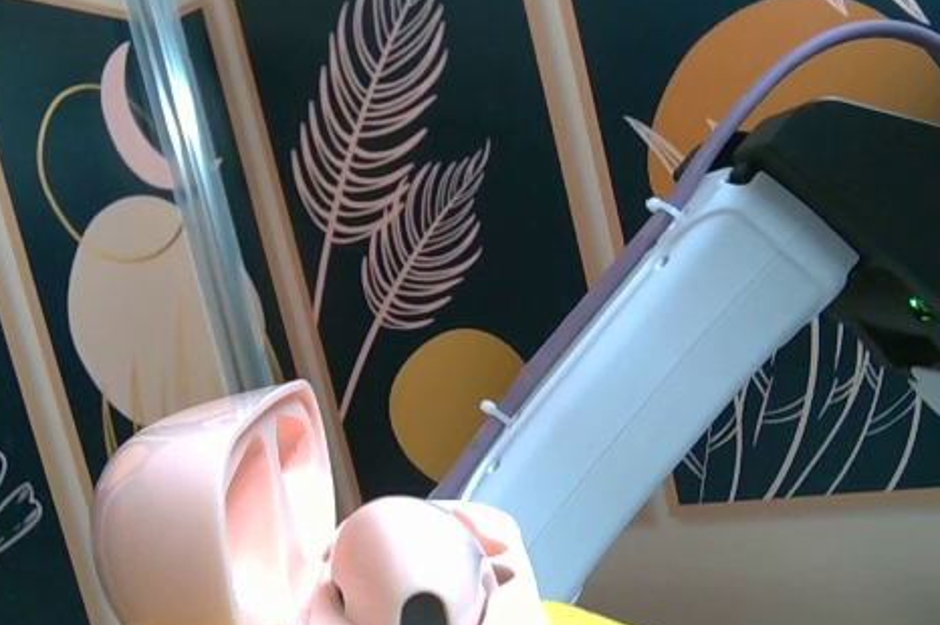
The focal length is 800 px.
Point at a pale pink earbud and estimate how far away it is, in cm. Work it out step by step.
Pixel: (412, 577)
Endpoints: (331, 574), (495, 574)
Span in pixels = 495 - 331 = 164 px
Actual span ≈ 1.4 cm
Depth = focal length × actual span / span in pixels = 800 × 1.4 / 164 = 6.8 cm
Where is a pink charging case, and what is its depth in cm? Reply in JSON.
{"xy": [214, 535], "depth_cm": 6.1}
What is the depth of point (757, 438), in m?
0.71
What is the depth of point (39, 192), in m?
0.74
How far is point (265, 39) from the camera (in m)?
0.85
